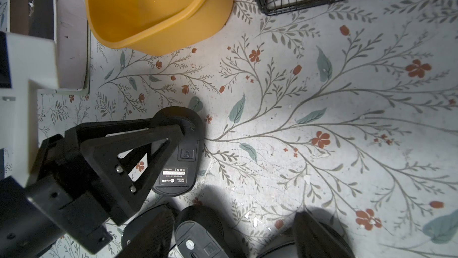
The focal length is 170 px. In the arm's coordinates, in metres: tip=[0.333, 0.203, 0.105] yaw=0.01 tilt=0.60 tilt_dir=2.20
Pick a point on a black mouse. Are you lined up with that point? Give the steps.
Black mouse: pixel (180, 168)
Where the gripper would land if lowered vertically: (268, 174)
Error right in the picture ≈ -0.094 m
Error up in the picture ≈ 0.003 m
Picture right, in the arm's axes = (cos(yaw), sin(yaw)) = (cos(0.01), sin(0.01)) = (1.000, 0.010)
Picture up, in the arm's axes = (-sin(yaw), cos(yaw)) = (-0.010, 1.000)
Move = error right × picture right + error up × picture up = -0.094 × (1.000, 0.010) + 0.003 × (-0.010, 1.000) = (-0.094, 0.002) m
Goal = tip + move = (0.333, 0.203) + (-0.094, 0.002) = (0.239, 0.205) m
Length of the move = √((-0.094)² + 0.002²) = 0.094 m
Lined up (within 0.02 m)? 0.094 ≥ 0.02, so no
